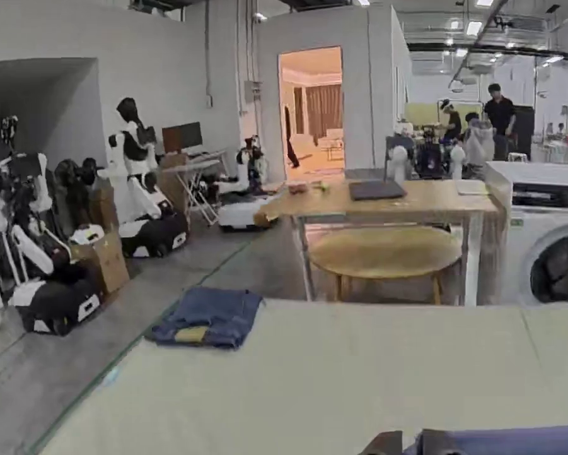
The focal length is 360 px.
What's the range from the camera to the spot at (500,298)?
[a] 1.19m
[b] 1.73m
[c] 2.52m
a
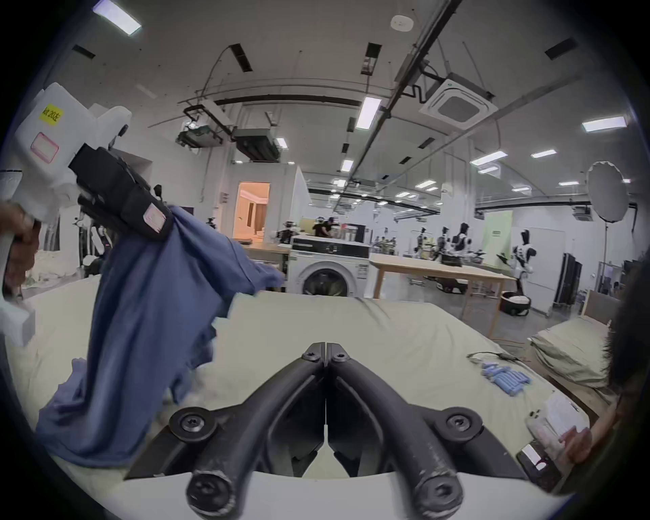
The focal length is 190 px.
What's the range from the camera to the spot at (227,206)?
[a] 3.32m
[b] 5.90m
[c] 1.86m
b
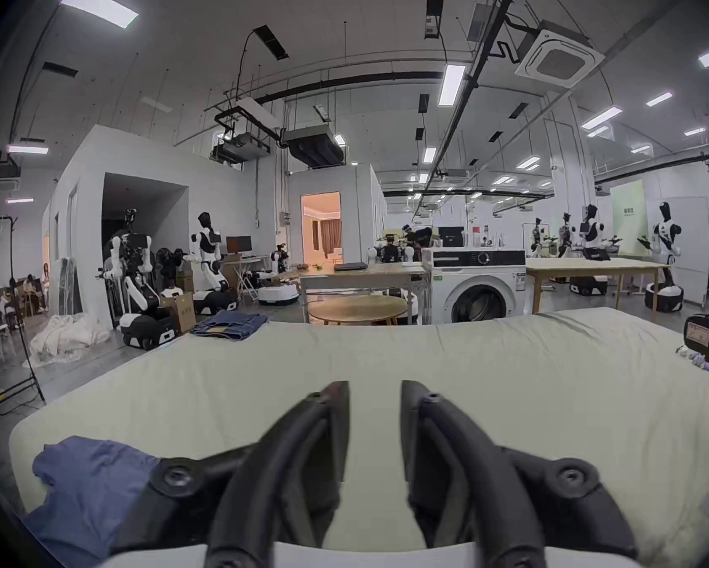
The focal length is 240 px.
What's the range from the camera to the spot at (524,119)?
[a] 5.38m
[b] 8.36m
a
